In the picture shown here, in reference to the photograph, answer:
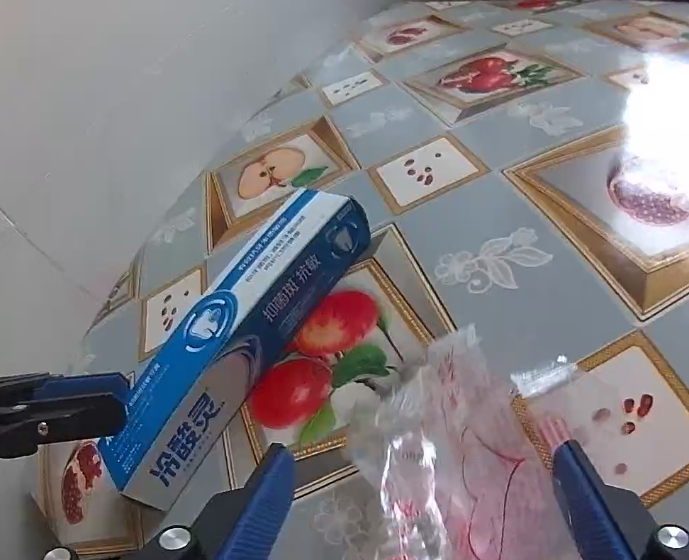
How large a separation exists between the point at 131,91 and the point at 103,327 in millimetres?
235

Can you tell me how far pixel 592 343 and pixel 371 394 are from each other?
0.10 meters

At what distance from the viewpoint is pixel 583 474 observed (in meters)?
0.08

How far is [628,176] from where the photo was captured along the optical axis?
20.7cm

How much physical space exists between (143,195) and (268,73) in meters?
0.23

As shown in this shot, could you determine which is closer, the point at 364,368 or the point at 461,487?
the point at 461,487

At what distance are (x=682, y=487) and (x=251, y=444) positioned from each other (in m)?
0.19

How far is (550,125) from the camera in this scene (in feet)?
0.87

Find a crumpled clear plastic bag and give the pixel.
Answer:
[457, 528]

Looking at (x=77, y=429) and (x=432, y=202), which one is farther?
(x=432, y=202)

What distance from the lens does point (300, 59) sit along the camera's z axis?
565 millimetres

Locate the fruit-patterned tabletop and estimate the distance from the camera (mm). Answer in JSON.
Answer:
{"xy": [556, 216], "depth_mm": 210}

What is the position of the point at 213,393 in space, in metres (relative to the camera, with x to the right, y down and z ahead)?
(-0.068, 0.055, 0.210)

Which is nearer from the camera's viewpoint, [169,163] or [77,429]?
[77,429]

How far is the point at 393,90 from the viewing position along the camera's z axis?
39.1cm

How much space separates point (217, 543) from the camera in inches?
2.84

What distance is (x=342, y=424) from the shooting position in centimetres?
18.9

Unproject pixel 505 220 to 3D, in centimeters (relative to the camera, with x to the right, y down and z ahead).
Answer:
(8.5, -3.4, 22.4)

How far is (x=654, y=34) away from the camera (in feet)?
1.02
